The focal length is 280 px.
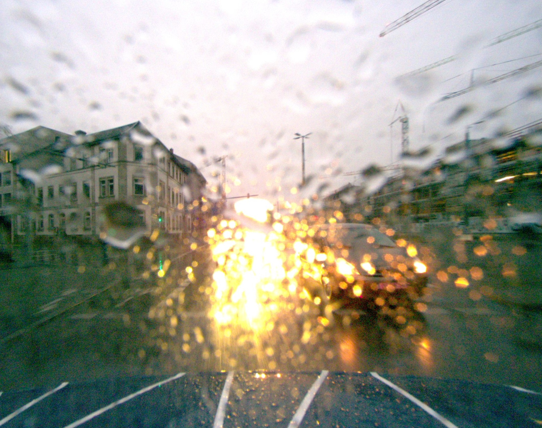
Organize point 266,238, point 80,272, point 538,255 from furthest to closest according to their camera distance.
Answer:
point 266,238
point 80,272
point 538,255

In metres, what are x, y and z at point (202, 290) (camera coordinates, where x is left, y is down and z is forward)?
(1.95, 2.15, 7.39)

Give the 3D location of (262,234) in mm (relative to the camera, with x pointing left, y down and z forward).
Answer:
(1106, 2159, 28098)

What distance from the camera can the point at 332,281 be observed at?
6036 millimetres

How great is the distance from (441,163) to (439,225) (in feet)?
63.3

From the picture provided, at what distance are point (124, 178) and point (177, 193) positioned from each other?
1259 cm

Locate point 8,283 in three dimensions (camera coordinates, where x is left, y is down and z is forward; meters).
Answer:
(8.44, 2.20, 7.67)

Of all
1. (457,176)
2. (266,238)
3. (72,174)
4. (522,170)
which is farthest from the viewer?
(457,176)

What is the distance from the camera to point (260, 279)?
8.87 m

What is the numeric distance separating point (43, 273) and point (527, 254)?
48.4ft

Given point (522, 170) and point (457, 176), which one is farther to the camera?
point (457, 176)

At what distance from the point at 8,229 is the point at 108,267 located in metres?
40.1

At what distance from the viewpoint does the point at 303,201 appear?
108 ft

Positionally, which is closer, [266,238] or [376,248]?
[376,248]

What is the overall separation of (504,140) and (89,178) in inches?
2597

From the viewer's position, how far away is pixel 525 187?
54.6 m

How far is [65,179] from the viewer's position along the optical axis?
32994 mm

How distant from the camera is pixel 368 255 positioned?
6.06m

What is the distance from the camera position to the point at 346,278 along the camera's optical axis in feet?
19.6

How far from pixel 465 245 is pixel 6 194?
6064cm

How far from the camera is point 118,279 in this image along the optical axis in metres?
8.94

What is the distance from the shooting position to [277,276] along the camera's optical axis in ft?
30.8

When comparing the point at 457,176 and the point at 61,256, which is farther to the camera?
the point at 457,176
